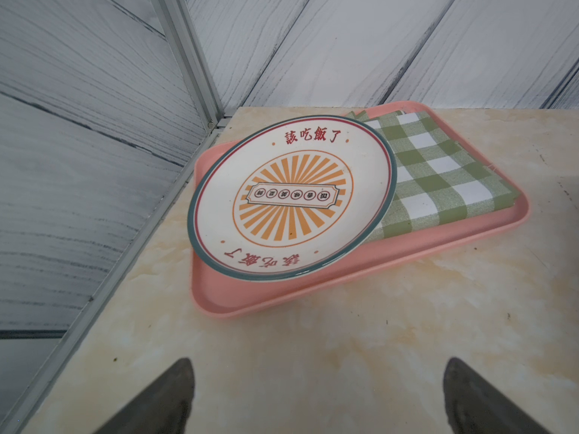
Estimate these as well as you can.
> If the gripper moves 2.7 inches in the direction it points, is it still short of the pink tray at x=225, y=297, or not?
yep
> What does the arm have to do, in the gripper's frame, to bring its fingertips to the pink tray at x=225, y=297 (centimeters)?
6.6 left, then 5.4 down, then 9.0 forward
